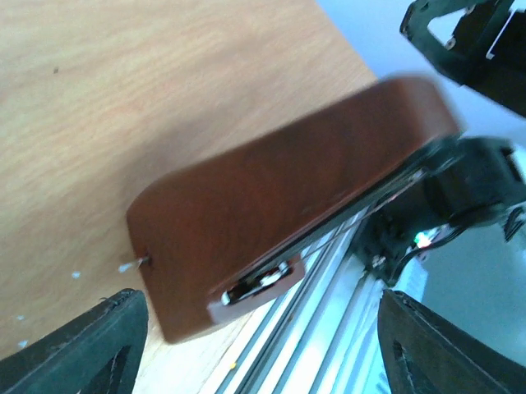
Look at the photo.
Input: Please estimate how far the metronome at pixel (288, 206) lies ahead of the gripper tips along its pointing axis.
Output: Approx. 4.2 cm.
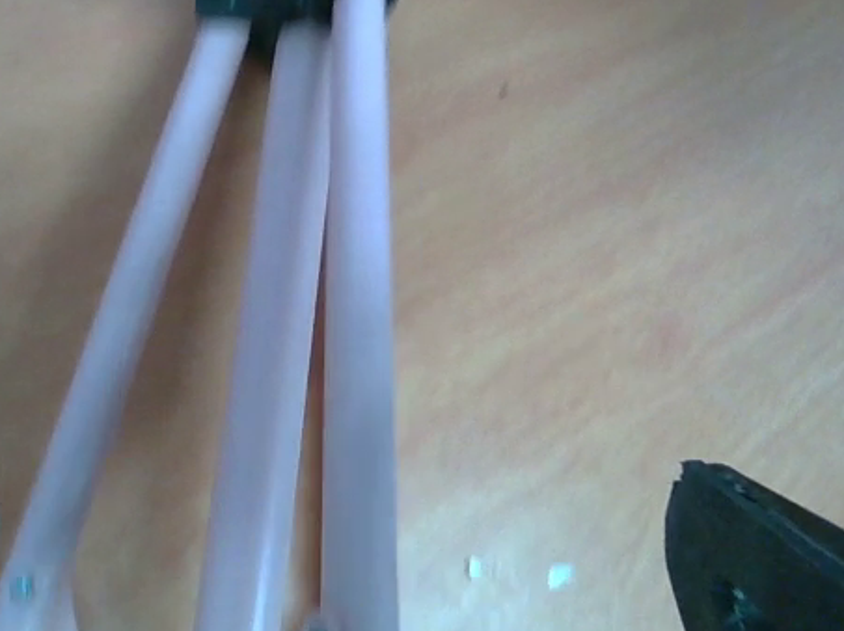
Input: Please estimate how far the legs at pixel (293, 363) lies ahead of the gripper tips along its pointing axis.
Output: Approx. 6.5 cm.
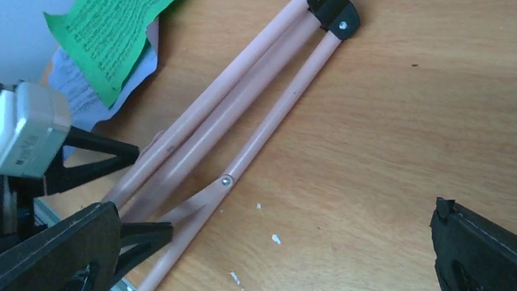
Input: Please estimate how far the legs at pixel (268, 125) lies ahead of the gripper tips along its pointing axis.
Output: Approx. 17.2 cm.
